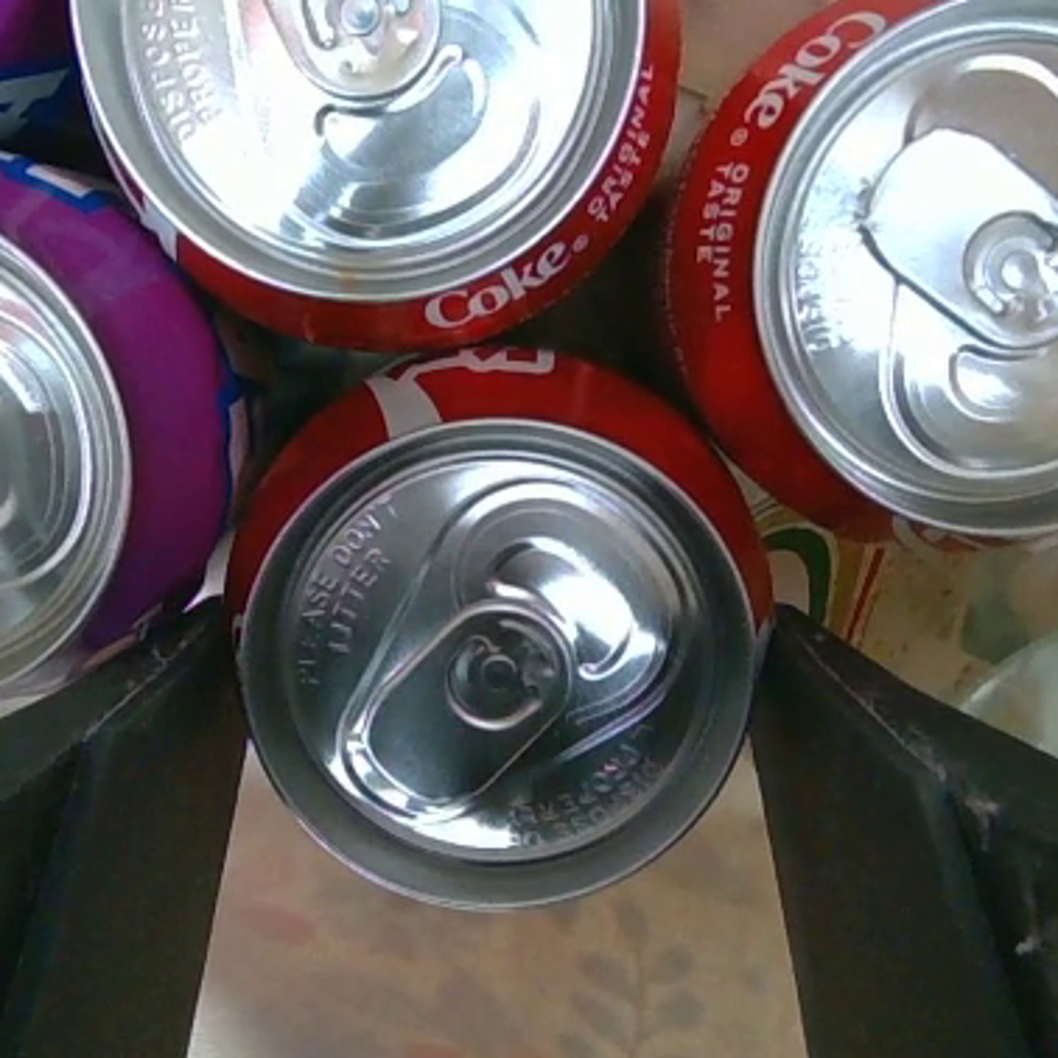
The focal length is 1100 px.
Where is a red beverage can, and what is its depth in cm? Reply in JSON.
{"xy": [502, 594], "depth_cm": 11.1}
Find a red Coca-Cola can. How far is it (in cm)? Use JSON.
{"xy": [382, 48], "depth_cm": 10.1}
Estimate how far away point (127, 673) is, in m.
0.114
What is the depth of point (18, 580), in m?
0.112
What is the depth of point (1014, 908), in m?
0.071
